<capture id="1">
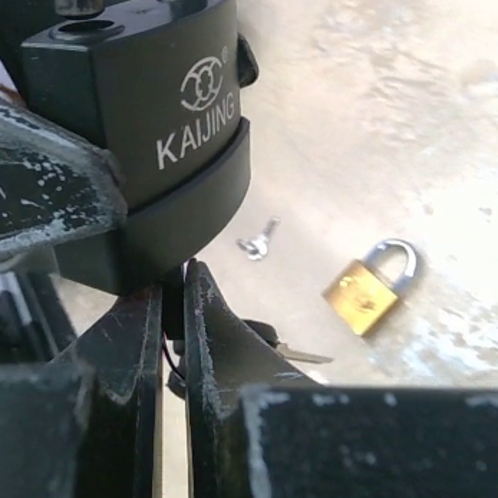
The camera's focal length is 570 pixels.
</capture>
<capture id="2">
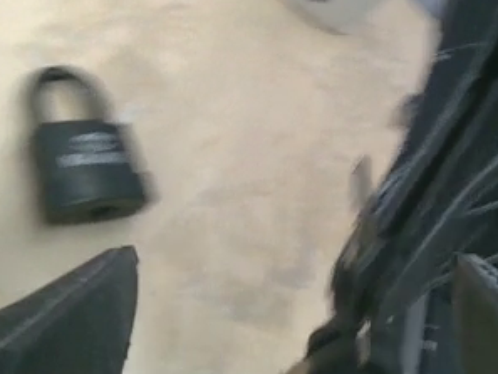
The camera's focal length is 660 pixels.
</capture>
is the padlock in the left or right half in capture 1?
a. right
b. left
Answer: a.
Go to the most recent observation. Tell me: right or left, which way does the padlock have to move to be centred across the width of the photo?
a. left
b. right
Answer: b.
